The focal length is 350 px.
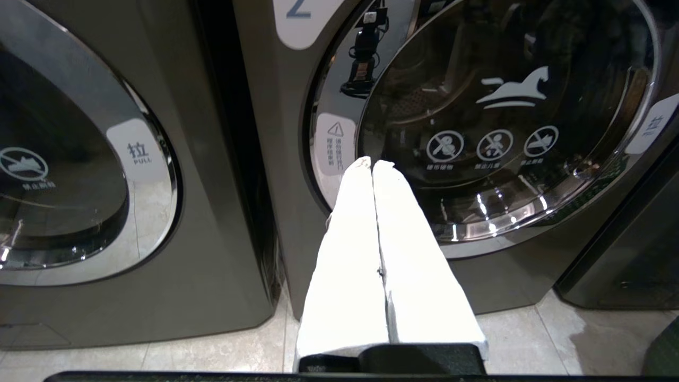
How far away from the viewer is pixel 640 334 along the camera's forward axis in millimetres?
890

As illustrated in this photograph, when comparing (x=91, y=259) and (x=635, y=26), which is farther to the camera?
(x=91, y=259)

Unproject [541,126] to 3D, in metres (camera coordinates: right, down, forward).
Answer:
(0.295, -0.099, 0.508)

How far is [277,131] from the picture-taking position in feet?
1.57

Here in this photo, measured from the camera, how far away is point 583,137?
54.1cm

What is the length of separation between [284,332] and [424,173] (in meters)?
0.59

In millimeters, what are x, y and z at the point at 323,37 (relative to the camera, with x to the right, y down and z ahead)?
(-18, -172, 383)

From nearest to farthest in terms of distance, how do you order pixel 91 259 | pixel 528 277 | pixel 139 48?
1. pixel 139 48
2. pixel 91 259
3. pixel 528 277

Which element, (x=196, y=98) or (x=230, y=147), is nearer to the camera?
(x=196, y=98)

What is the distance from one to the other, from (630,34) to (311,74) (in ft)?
1.29

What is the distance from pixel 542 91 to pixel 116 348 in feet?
3.46

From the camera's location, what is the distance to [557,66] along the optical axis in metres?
0.45

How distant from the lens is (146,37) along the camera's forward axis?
14.97 inches

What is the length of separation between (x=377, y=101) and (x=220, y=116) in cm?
21.9

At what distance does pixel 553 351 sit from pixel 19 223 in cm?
113.7

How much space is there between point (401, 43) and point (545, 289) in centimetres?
78.1

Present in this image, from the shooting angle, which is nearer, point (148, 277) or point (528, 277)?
point (148, 277)

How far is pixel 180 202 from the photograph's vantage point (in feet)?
1.80

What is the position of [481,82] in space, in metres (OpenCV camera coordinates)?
(0.184, -0.145, 0.452)

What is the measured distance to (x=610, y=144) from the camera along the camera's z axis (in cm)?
54.3

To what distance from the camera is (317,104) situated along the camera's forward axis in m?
0.44

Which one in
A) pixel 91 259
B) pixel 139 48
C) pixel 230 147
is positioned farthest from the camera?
pixel 91 259

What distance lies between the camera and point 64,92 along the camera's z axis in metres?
0.40
